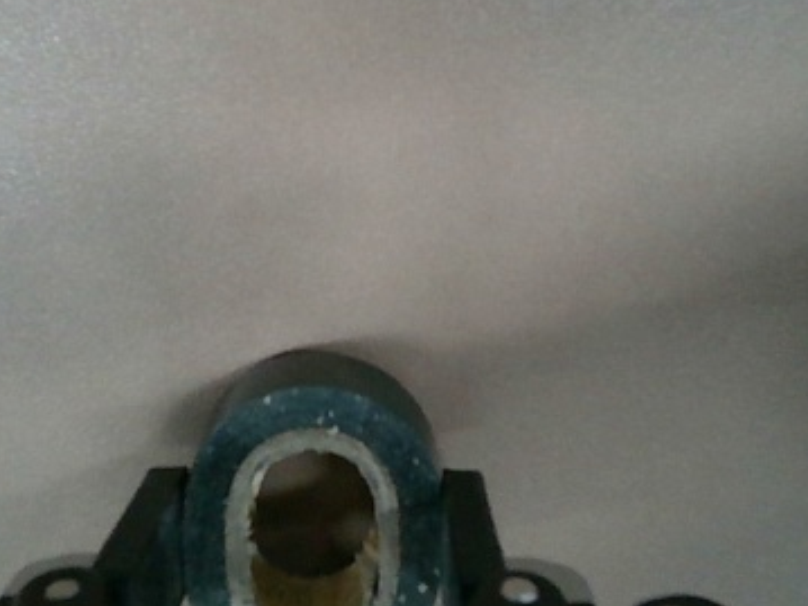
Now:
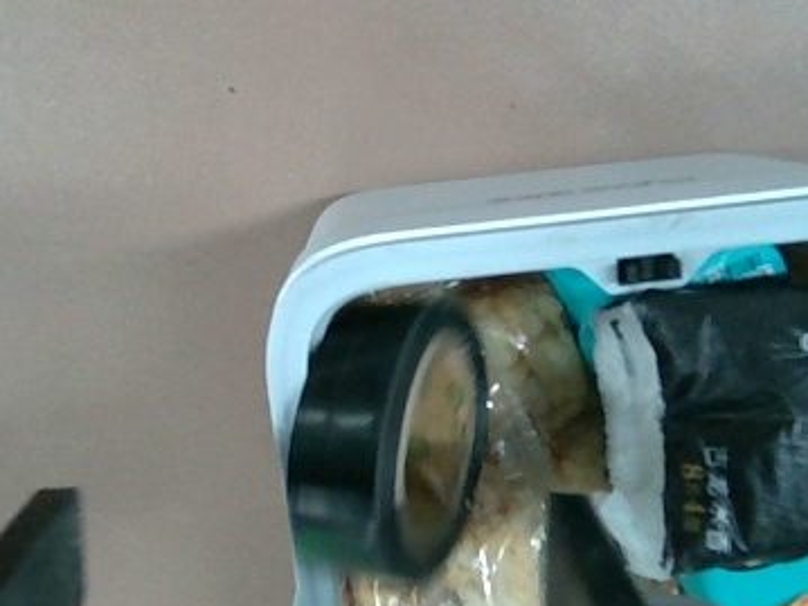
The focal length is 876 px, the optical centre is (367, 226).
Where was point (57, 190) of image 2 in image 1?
[637, 211]
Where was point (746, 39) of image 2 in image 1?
out of view
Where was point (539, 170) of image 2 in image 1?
out of view
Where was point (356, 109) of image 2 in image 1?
out of view
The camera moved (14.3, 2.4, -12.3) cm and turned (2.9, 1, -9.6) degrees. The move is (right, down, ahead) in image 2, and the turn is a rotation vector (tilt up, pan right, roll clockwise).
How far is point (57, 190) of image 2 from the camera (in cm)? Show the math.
In image 1: (637, 211)
Lens distortion: small
Corrected for the turn = (637, 211) rotated by (-2.9, -1, 9.6) degrees = (616, 299)
Shift in x = 616 - 57 = 559 px
Pixels from centre = 616 - 367 = 249 px
Depth = (focal length × move right - pixels from centre × move ahead) / shift = (876 × 14.3 - 249 × (-12.3)) / 559 = (12526.8 - (-3062.7)) / 559 = 15589.5 / 559 = 27.9 cm
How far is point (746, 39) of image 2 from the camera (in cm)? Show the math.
In image 1: out of view, so can't triangulate
Depth by eye ≈ 27.3 cm
